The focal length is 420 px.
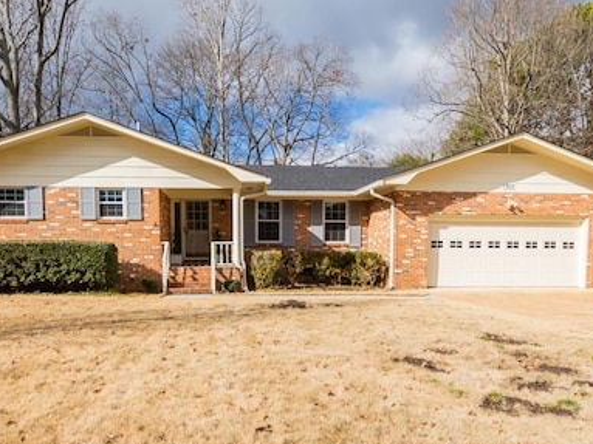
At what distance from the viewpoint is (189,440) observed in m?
3.05

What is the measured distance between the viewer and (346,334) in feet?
20.7

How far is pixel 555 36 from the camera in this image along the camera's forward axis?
19.5m

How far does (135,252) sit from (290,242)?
5.01 metres

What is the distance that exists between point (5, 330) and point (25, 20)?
54.3ft

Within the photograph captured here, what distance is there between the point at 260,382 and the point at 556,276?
1160cm

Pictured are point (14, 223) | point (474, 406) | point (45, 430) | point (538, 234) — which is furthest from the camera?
point (538, 234)

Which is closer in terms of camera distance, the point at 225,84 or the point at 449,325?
the point at 449,325

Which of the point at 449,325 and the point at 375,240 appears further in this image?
the point at 375,240

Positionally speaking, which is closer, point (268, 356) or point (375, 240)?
point (268, 356)

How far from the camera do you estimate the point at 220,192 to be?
12.5 metres

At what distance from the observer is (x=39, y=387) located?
383 cm

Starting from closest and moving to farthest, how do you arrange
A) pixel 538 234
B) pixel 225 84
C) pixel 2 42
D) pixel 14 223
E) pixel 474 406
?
1. pixel 474 406
2. pixel 14 223
3. pixel 538 234
4. pixel 2 42
5. pixel 225 84

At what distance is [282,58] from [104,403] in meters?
26.0

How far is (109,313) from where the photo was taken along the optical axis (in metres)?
7.39

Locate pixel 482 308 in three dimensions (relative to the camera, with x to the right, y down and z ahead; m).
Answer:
(3.86, 1.83, 9.04)

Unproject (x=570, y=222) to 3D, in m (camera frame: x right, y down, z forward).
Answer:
(7.96, 0.01, 12.82)

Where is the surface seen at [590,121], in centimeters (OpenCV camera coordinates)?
(1465, -504, 2211)

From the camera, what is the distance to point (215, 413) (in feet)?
11.5

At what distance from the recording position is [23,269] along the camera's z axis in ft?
31.0

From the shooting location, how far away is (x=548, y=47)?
19792 mm

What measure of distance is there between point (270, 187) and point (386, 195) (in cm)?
373

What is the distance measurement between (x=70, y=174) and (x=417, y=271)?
9915 millimetres
